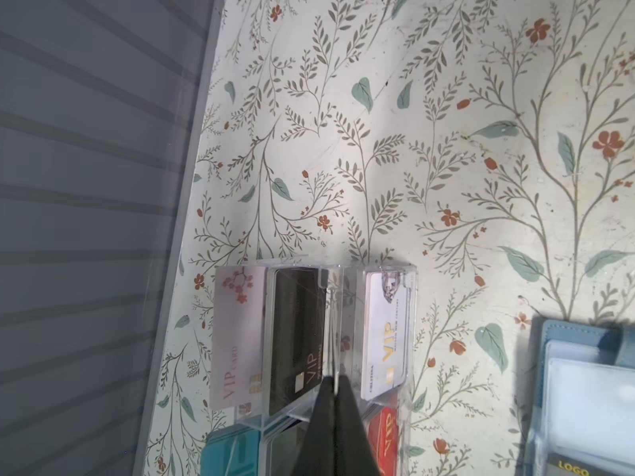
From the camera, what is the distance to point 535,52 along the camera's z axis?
7.30 inches

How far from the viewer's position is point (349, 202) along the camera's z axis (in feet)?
0.825

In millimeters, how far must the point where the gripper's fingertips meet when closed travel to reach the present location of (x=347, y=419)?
23

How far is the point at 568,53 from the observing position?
0.177 m

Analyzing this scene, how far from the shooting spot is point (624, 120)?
0.533 feet

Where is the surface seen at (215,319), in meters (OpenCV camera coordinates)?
(-0.064, 0.049, 0.175)

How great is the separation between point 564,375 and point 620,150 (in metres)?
0.143

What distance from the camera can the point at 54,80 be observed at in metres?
0.262

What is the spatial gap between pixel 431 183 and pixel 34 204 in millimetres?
365

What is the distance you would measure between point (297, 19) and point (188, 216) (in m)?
0.248

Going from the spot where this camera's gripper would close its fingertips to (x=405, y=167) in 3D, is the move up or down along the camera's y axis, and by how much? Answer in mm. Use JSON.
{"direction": "up", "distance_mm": 108}

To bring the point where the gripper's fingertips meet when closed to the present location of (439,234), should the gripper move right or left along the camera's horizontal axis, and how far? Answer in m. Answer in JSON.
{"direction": "right", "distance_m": 0.096}

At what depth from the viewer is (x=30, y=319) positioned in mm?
288

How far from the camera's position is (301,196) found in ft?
0.905

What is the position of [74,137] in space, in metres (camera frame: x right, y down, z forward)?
(-0.241, -0.094, 0.283)

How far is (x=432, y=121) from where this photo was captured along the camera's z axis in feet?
0.716

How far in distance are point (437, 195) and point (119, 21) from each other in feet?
1.180

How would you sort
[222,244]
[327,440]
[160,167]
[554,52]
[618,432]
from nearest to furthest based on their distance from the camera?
[327,440]
[618,432]
[554,52]
[222,244]
[160,167]

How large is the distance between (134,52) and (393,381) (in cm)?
40.8

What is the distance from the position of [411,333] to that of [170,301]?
0.322 metres

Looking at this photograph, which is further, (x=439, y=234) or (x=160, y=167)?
(x=160, y=167)

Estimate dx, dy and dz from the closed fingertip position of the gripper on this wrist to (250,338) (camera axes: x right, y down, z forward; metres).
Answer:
(-0.049, 0.011, 0.088)

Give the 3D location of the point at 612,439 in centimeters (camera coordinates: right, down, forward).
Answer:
(18.4, 11.7, 15.4)

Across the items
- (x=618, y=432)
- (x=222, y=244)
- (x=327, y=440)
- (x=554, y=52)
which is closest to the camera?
(x=327, y=440)

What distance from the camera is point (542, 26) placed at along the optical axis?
0.184m

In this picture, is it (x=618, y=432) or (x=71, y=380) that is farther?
(x=71, y=380)

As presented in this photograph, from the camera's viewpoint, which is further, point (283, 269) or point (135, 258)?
point (135, 258)
